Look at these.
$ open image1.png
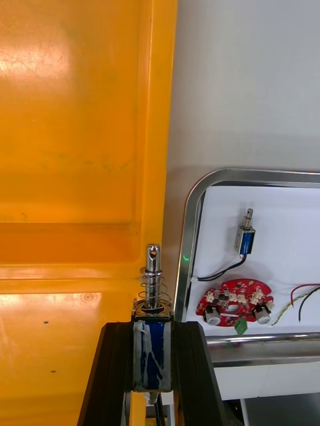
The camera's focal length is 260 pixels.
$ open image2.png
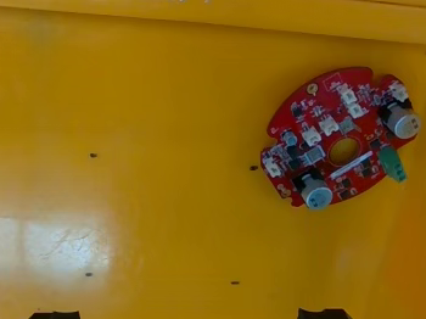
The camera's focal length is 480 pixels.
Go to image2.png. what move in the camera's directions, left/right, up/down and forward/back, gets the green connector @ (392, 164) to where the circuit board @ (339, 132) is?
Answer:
Left by 0.032 meters, then up by 0.019 meters, then back by 0.003 meters
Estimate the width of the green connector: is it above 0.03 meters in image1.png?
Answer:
No
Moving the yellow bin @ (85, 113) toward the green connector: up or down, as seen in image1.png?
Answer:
Down
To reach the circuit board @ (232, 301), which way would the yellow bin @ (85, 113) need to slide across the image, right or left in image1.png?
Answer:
Right
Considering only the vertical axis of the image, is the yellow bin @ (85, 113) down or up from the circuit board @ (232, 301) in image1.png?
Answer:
Up
